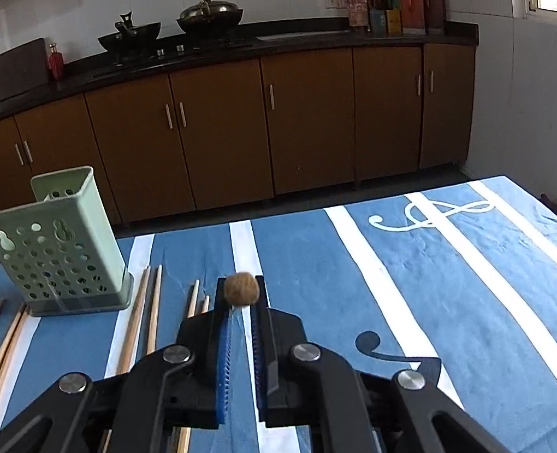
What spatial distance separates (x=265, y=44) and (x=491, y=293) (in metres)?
1.344

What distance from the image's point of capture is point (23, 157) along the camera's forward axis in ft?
3.989

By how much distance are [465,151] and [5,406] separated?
209.9cm

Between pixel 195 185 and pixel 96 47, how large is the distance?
1027 millimetres

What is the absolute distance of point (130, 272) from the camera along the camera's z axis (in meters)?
0.374

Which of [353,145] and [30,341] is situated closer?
[30,341]

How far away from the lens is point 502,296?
29.9cm

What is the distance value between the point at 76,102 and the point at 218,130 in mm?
637

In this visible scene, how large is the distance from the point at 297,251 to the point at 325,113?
1.183m

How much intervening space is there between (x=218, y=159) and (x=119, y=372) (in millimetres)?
1279

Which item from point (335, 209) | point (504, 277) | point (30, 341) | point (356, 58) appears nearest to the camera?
point (30, 341)

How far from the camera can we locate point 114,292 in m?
0.313

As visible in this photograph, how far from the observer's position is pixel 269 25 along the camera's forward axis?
1.649 m

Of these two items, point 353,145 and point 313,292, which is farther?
point 353,145

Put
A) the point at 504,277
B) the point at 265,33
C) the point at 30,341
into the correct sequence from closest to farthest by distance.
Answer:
1. the point at 30,341
2. the point at 504,277
3. the point at 265,33

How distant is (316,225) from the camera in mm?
435

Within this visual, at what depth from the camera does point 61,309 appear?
0.310 metres

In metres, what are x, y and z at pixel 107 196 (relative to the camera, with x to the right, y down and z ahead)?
(-0.799, -0.134, 1.434)

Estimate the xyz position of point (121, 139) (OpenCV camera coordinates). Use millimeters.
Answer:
(-669, -371, 1301)

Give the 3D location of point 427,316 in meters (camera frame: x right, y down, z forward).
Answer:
(0.145, 0.087, 0.296)

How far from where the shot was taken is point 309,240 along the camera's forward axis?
0.410 meters

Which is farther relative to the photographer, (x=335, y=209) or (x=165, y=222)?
(x=165, y=222)

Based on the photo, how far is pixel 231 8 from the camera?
50.77 inches
